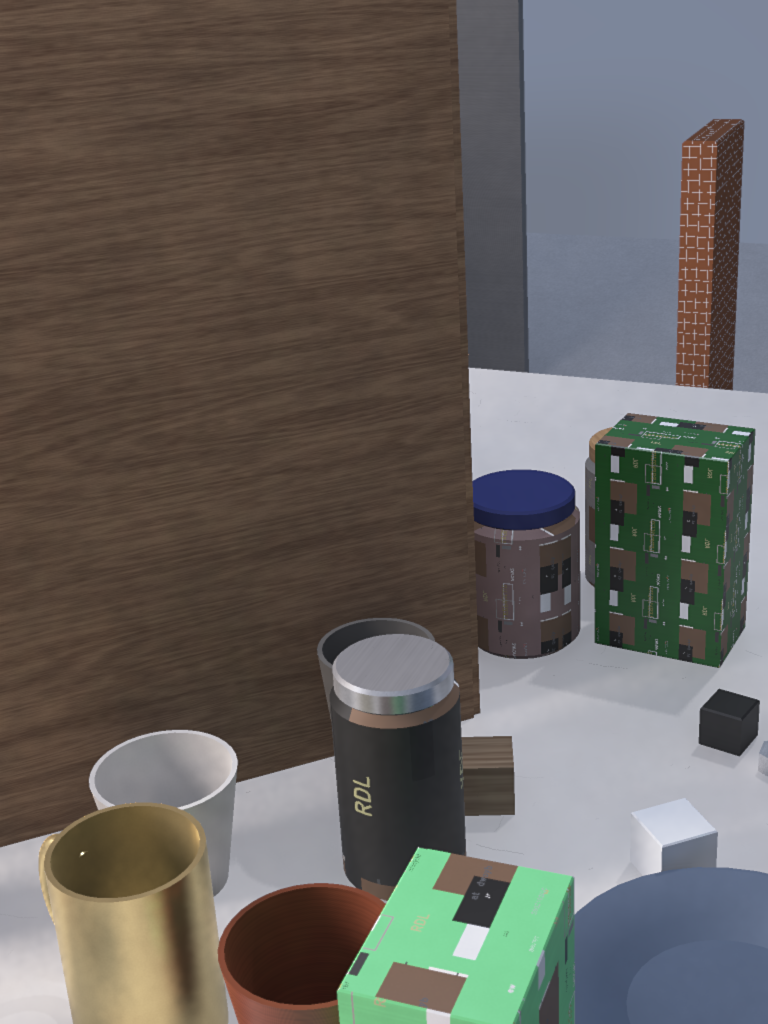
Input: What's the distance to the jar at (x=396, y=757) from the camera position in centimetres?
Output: 78.4cm
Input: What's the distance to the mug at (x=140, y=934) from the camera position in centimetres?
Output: 68.1cm
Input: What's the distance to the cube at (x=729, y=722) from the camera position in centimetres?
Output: 93.8cm
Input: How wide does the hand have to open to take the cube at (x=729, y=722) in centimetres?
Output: 4.1cm
